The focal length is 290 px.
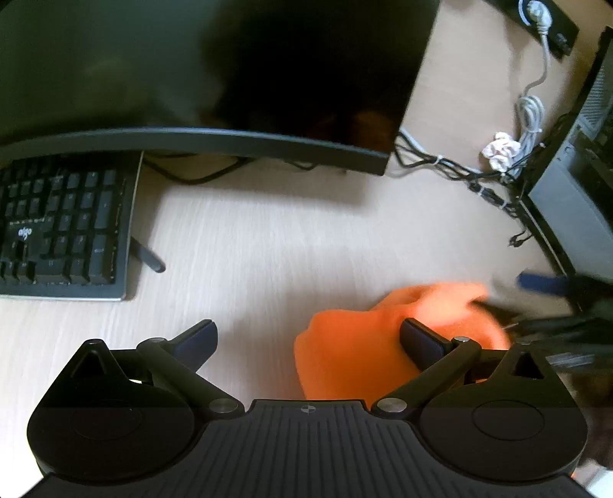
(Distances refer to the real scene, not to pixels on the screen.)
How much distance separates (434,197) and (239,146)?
294 mm

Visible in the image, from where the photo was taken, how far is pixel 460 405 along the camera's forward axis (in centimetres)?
5.6

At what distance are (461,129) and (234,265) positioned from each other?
1.396 feet

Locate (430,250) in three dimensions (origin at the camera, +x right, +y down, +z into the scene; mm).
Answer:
(130, -6, 301)

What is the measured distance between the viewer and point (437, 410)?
57mm

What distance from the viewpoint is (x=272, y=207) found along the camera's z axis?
0.287 m

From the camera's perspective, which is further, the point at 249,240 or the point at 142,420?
the point at 249,240

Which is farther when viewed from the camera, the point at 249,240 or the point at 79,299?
the point at 249,240

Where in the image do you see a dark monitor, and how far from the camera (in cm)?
[215,77], 13.9 cm

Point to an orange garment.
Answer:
(353,345)

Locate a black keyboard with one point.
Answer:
(61,230)

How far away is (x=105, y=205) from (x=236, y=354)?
156 millimetres

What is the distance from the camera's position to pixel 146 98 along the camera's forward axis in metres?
0.138

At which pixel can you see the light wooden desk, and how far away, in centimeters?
(268, 245), 25.7 centimeters

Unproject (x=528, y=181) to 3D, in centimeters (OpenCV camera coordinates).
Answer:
(40.1, -13.8, 40.7)

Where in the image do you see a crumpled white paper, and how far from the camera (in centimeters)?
(502, 149), 40.9 centimeters

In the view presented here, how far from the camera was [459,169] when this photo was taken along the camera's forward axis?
442 mm

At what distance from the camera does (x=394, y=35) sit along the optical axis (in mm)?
129

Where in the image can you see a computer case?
[574, 199]

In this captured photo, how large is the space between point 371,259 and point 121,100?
9.89 inches

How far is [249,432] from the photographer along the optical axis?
0.052m

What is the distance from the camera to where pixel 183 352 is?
0.098 meters
